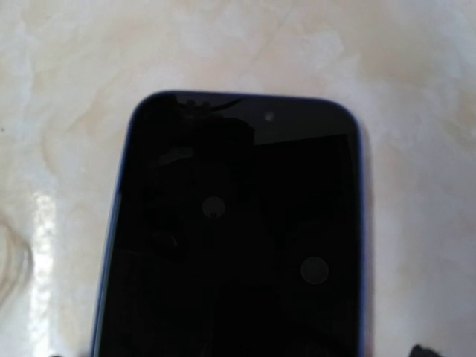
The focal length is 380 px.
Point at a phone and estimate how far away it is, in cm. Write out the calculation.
Location: (233, 258)
Endpoints: (110, 224), (361, 224)
Size in pixels = 361 − 110 = 251 px
Actual size ≈ 7.2 cm
Depth = focal length × actual size / size in pixels = 380 × 7.2 / 251 = 10.9 cm
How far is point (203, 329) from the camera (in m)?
0.094
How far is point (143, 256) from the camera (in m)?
0.102
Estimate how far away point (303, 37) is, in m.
0.138
